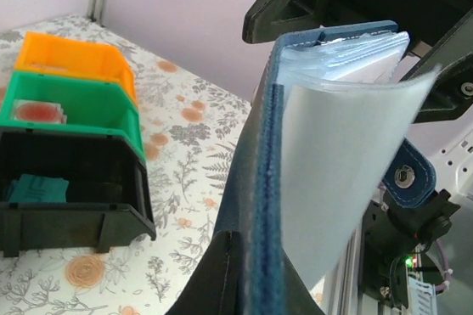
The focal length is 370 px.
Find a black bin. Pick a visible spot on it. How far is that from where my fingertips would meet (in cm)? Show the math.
Where the fingertips would meet: pixel (246, 252), depth ~ 9.5 cm
Black bin: pixel (104, 216), depth ~ 37.5 cm
Forward = object depth - fingertip depth = 37.5 - 9.5 = 28.0 cm
Right of the fingertips ~ -14.0 cm
Down from the fingertips ~ 6.4 cm
Distance = sqrt(forward**2 + right**2 + down**2) = sqrt(28.0**2 + (-14.0)**2 + 6.4**2) = 32.0 cm
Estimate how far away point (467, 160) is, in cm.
46.0
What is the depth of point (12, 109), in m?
0.455
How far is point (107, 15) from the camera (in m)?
0.918
